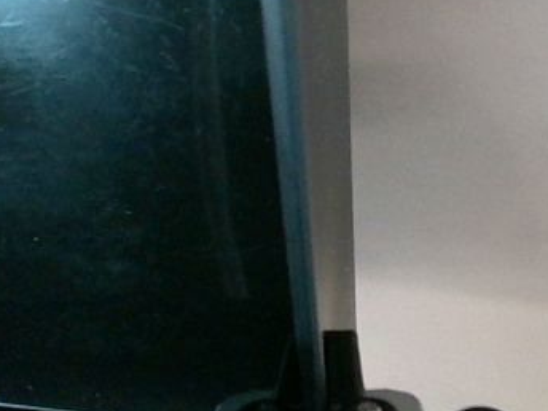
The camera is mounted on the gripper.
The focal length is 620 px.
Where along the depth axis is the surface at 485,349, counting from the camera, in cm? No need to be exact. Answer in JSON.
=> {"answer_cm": 37}
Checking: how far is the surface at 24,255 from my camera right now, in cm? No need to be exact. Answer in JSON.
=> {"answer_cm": 25}
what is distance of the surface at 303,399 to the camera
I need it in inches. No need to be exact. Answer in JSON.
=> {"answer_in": 5}
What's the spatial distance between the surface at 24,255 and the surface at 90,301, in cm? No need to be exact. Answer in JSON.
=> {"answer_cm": 3}
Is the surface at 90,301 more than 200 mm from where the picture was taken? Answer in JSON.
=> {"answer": true}
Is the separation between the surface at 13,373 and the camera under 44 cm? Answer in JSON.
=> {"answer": true}
